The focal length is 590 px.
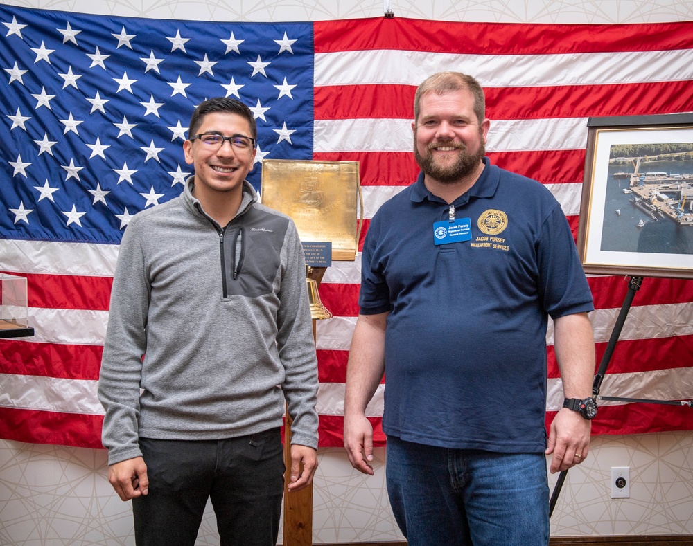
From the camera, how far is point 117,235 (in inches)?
98.3

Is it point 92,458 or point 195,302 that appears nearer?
point 195,302

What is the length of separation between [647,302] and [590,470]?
820 millimetres

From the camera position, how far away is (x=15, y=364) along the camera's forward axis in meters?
2.49

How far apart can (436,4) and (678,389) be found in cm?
201

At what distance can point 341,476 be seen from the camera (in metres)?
2.67

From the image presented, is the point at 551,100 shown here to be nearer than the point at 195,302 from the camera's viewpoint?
No

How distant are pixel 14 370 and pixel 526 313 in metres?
2.16

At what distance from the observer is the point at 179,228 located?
1.48 m

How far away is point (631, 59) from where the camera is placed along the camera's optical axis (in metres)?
2.56

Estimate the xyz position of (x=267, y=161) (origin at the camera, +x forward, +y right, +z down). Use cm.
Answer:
(207, -28, -39)

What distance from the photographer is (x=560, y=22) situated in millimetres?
2643

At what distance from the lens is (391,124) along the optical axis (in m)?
2.55

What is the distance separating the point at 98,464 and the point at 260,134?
1.62 m

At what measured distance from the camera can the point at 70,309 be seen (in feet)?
8.18

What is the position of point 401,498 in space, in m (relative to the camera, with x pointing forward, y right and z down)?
(1.43, 0.13, 0.55)

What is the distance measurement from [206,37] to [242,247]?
4.61 feet

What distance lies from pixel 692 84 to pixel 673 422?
148 cm

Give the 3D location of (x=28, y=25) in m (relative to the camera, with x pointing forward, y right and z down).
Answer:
(2.43, -1.32, -1.03)

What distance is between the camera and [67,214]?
8.13 feet

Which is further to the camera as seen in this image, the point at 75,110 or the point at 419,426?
the point at 75,110
